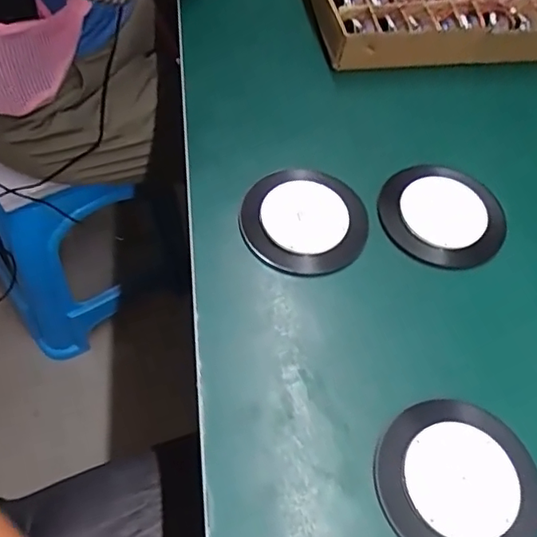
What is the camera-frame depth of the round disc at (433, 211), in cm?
44.1
